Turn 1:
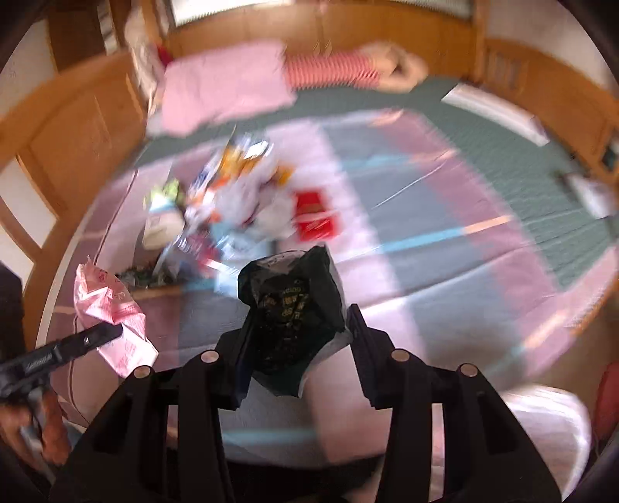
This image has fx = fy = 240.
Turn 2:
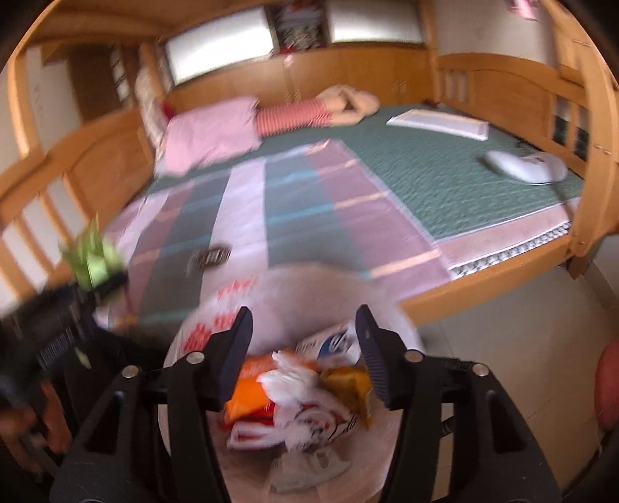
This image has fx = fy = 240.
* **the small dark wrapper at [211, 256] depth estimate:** 462 mm
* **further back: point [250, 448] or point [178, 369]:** point [250, 448]
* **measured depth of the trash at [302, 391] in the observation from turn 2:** 221 mm
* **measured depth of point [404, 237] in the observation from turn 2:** 400 mm
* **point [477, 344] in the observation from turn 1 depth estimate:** 216 mm
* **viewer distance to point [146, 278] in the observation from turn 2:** 449 mm
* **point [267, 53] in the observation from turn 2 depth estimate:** 1163 mm
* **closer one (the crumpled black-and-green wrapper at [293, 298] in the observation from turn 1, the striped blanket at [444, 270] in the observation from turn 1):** the crumpled black-and-green wrapper
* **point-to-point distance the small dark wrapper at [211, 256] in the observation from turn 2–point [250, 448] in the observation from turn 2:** 365 mm
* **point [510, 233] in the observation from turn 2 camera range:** 354 mm
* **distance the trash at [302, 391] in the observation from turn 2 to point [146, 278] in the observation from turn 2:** 430 mm
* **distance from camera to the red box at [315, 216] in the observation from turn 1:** 334 mm
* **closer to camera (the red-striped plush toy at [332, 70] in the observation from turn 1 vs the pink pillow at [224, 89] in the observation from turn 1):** the pink pillow
